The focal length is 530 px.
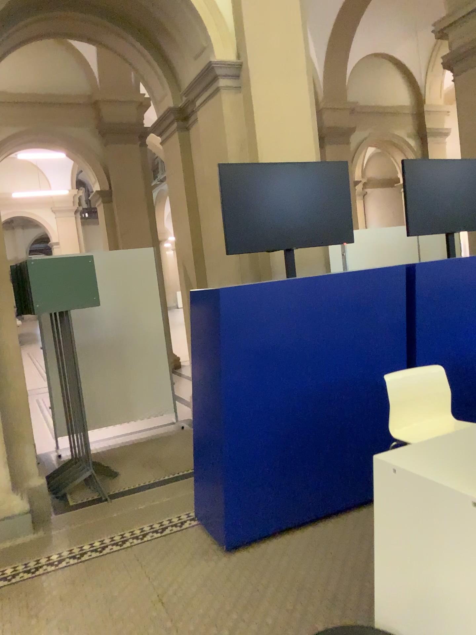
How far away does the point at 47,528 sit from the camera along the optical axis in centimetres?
349

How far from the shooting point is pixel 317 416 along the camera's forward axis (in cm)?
313

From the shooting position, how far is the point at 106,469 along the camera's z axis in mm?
4359

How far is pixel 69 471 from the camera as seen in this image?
4184 millimetres

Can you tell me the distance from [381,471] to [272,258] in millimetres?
2632

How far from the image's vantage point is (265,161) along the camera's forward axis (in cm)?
430

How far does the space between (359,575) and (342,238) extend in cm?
200

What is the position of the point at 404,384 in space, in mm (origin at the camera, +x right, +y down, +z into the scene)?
(758, 316, 2420)

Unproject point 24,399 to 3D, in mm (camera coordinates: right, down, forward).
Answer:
(-1504, 588, 3705)

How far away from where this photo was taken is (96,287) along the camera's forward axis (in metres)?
4.30

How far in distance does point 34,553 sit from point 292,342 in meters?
2.00

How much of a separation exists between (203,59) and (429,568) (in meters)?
4.01

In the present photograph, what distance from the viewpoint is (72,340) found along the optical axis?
438 cm

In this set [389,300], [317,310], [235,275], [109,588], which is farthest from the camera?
[235,275]

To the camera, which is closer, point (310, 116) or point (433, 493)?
point (433, 493)

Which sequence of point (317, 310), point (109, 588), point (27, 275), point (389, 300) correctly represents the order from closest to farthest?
point (109, 588) < point (317, 310) < point (389, 300) < point (27, 275)

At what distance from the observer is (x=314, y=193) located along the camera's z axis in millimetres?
3365

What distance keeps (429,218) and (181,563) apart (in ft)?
9.28

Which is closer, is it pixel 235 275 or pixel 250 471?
pixel 250 471

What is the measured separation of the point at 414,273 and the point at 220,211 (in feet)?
4.35

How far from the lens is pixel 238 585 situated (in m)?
2.60

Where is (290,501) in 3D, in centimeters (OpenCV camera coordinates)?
(30, 108, 308)

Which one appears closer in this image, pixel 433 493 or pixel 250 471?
pixel 433 493
